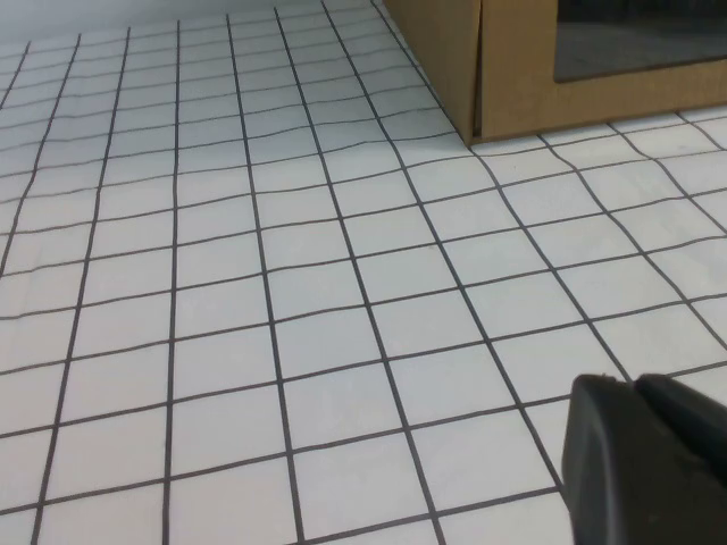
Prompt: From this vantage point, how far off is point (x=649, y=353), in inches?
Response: 9.7 in

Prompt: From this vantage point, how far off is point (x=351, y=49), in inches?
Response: 19.4 in

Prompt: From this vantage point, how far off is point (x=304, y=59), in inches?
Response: 19.1 in

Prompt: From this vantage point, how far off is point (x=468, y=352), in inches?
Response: 10.0 in

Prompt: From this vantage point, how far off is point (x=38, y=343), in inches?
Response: 10.9 in

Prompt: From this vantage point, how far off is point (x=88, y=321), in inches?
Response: 11.2 in

